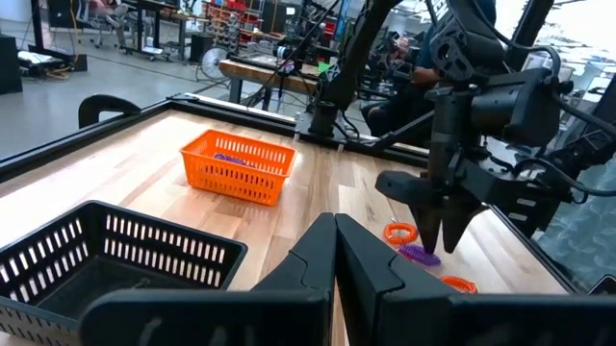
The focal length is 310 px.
Report the depth value at the spot at x=285, y=120. Give it in centimeters. 80.7 centimeters
Report the depth value at the spot at x=159, y=52. Give it in centimeters. 419.4 centimeters
Report the depth value at the spot at x=117, y=236. Give it in centimeters. 28.8 centimeters
Report the depth value at the spot at x=1, y=163. Give it in centimeters. 37.1 centimeters
Report the depth value at the spot at x=147, y=111. Give it in centimeters. 65.5 centimeters
Report the depth value at the spot at x=359, y=322. Give it in centimeters. 7.5 centimeters
From this vantage point, how far off is the spot at x=228, y=258? Give it in centimeters. 27.9 centimeters
